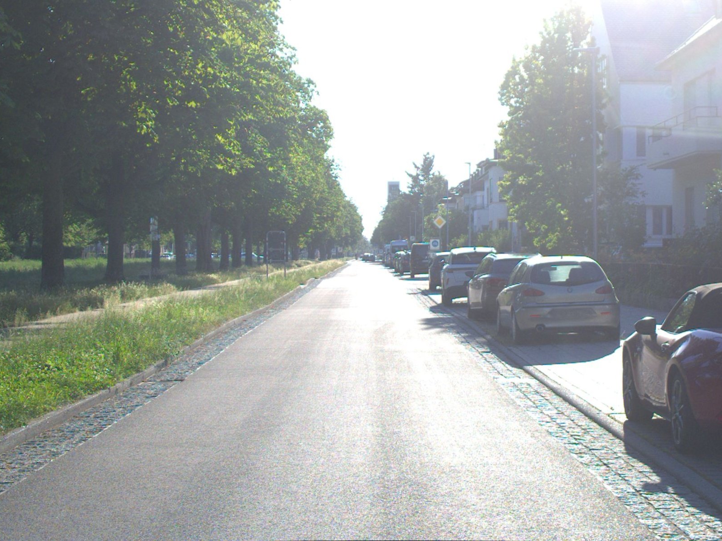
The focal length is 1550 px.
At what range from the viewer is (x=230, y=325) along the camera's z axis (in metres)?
28.9

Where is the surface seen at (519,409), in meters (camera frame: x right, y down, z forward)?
(1.55, 1.36, 15.15)

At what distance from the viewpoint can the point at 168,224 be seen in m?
62.7

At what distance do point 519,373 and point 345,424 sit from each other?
20.8 ft

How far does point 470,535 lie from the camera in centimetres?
828

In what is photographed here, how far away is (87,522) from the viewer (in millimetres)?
8859

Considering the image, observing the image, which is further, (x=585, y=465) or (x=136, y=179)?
(x=136, y=179)

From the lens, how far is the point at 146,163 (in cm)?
5198

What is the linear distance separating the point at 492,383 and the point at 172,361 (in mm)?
5017

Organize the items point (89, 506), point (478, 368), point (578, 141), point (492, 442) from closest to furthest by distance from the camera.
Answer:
point (89, 506)
point (492, 442)
point (478, 368)
point (578, 141)

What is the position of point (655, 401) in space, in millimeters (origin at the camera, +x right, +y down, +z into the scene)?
(2529, 1116, 13231)

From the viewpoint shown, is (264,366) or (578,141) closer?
(264,366)

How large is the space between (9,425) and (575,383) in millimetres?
7196

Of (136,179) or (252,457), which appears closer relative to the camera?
(252,457)

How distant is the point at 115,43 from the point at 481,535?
23359 millimetres

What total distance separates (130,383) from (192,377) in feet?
7.25

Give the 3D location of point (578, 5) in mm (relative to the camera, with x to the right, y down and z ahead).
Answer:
(8110, -9819, 57405)

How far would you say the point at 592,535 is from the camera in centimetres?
837

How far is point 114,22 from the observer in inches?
1103

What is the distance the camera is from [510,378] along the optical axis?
1869cm

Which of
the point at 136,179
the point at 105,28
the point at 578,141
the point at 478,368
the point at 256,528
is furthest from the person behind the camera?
the point at 578,141

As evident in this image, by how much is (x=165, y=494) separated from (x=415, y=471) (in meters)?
1.80

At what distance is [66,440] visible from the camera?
13.1 meters
